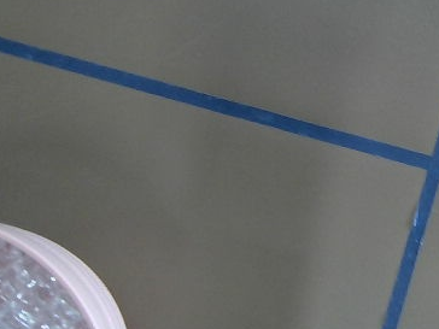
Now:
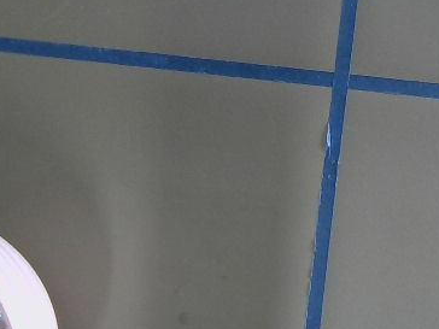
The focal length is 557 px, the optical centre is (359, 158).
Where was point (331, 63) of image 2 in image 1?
[429, 147]
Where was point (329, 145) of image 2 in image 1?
[415, 224]
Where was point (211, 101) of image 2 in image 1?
[308, 164]
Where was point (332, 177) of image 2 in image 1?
[412, 256]
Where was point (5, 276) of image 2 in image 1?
[107, 322]
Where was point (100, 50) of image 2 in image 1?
[209, 96]
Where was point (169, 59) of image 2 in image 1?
[274, 117]
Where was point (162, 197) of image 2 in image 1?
[245, 248]
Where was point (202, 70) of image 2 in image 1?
[304, 132]
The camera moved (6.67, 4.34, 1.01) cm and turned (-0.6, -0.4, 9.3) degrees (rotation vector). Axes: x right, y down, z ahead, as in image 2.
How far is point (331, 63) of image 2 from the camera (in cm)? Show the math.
In image 1: (429, 147)
Lens distortion: small
Without the rotation = (429, 147) rotated by (0.6, 0.4, -9.3) degrees = (430, 130)
Parallax in x = 430 − 331 = 99 px
Pixels from centre = 430 − 359 = 71 px
Depth = (focal length × move right − pixels from centre × move ahead) / parallax = (557 × 6.67 − 71 × 1.01) / 99 = (3715.19 − 71.71) / 99 = 3643.48 / 99 = 36.8 cm
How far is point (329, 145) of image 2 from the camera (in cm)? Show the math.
In image 1: (415, 224)
Lens distortion: small
Without the rotation = (415, 224) rotated by (0.6, 0.4, -9.3) degrees = (428, 208)
Parallax in x = 428 − 329 = 99 px
Pixels from centre = 428 − 359 = 69 px
Depth = (focal length × move right − pixels from centre × move ahead) / parallax = (557 × 6.67 − 69 × 1.01) / 99 = (3715.19 − 69.69) / 99 = 3645.5 / 99 = 36.8 cm
